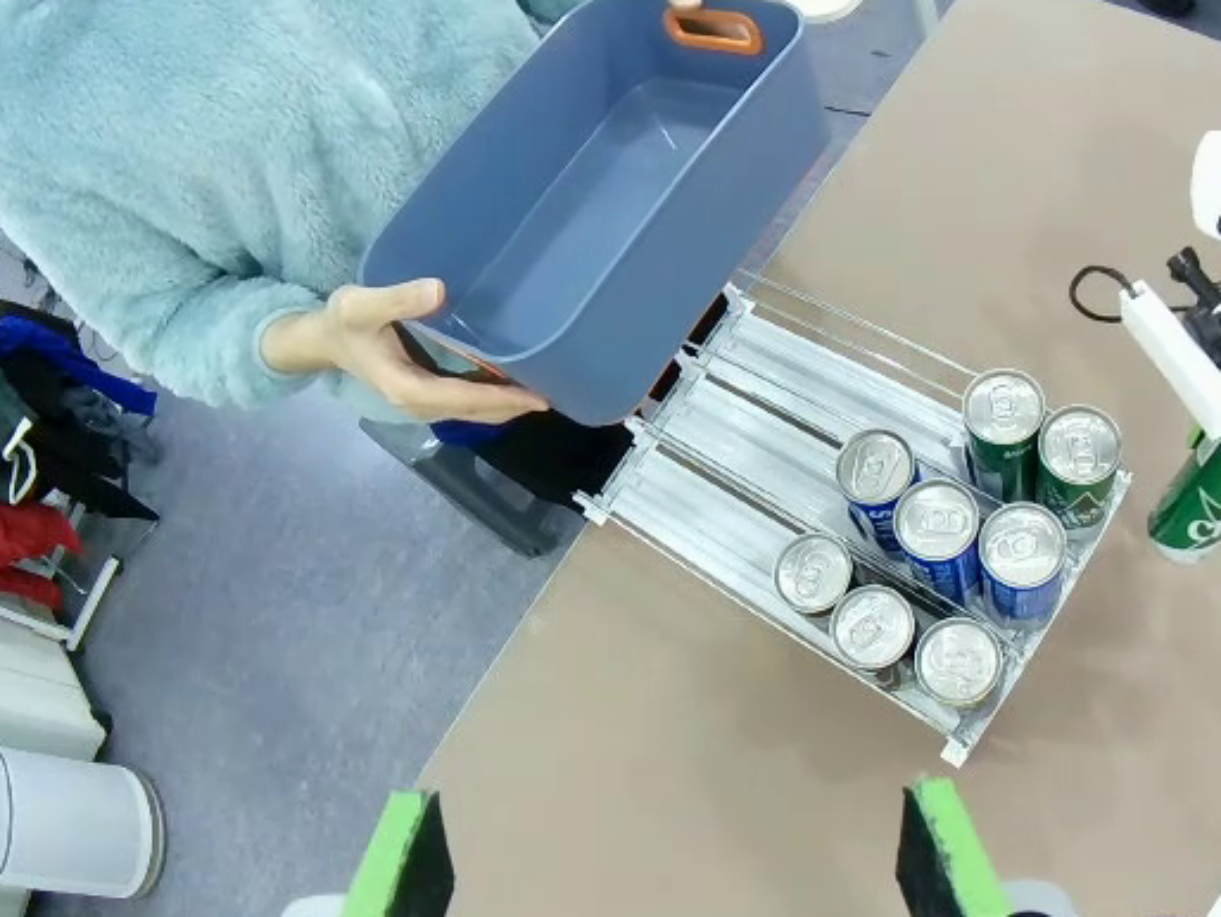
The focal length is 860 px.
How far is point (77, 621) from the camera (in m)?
2.379
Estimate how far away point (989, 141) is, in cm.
70.6
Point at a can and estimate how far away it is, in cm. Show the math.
Position in the image: (934, 519)
Opposite edges: (899, 541), (975, 541)
Size in pixels = 975 - 899 = 76 px
Real size: about 4.6 cm
Distance = focal length * real size / size in pixels = 860 * 4.6 / 76 = 52.1 cm
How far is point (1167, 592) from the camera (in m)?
0.552
